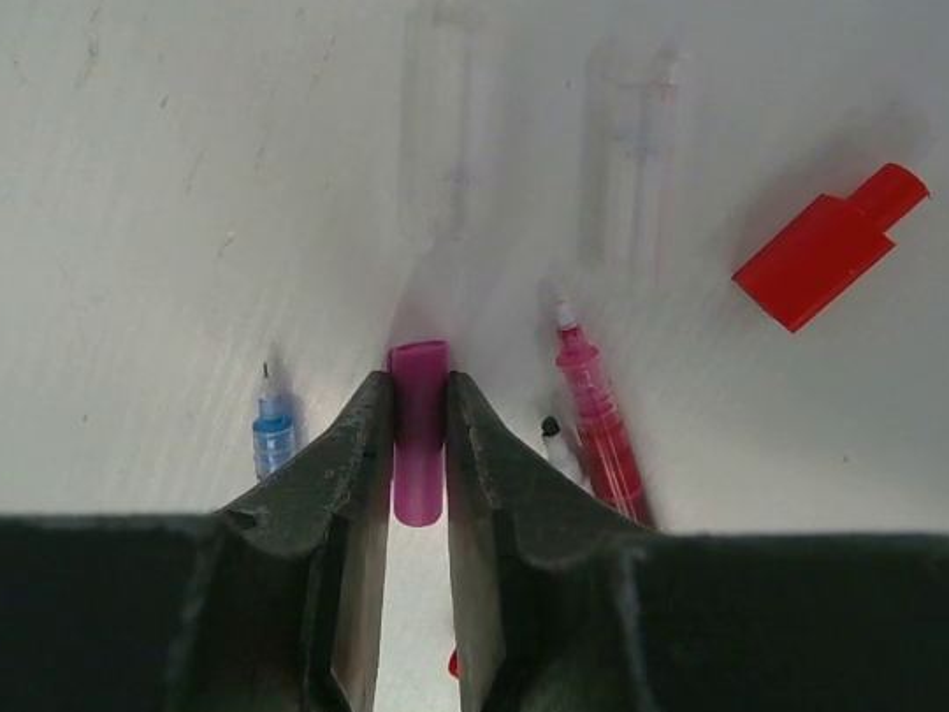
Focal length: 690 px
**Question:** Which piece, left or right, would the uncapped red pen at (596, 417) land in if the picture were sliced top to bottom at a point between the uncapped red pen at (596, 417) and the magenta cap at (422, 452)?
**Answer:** Right

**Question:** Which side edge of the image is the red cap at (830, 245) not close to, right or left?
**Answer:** Left

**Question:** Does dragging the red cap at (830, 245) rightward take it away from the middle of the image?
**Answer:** Yes

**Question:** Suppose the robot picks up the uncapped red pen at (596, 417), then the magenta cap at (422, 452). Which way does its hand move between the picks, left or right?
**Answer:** Left

